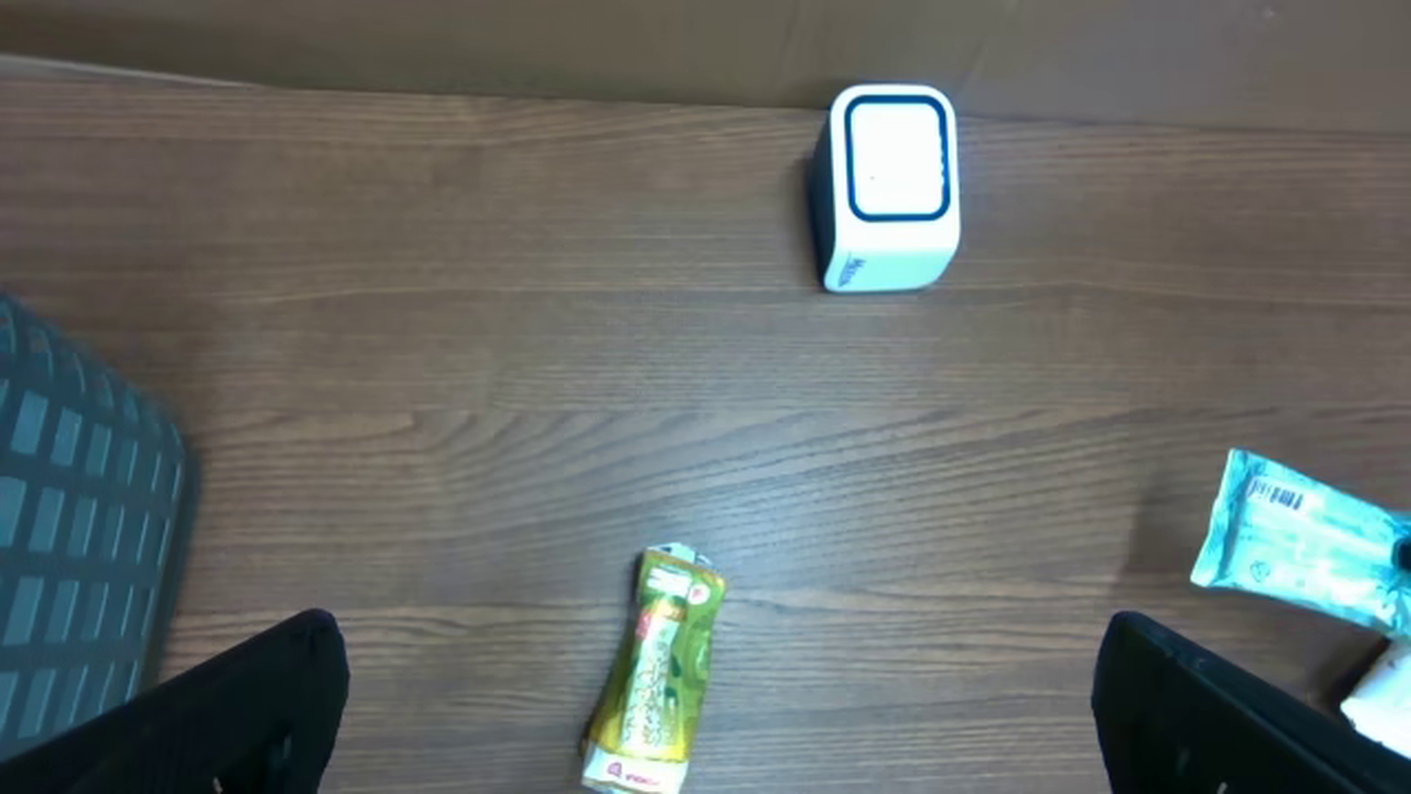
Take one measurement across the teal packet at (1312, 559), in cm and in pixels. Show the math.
Actual span ≈ 7.2 cm
Edges: (1301, 605), (1331, 487)
Apparent span = sqrt((1331 - 1301)^2 + (605 - 487)^2) = 122 px
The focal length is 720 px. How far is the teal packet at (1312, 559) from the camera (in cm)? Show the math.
Distance from the camera = focal length * actual span / apparent span = 720 * 7.2 / 122 = 42.5 cm
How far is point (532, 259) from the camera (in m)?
0.512
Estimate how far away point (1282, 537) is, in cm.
41.3
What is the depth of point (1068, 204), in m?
0.582
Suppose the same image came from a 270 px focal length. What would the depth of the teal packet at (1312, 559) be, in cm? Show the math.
Distance from the camera = focal length * actual span / apparent span = 270 * 7.2 / 122 = 15.9 cm
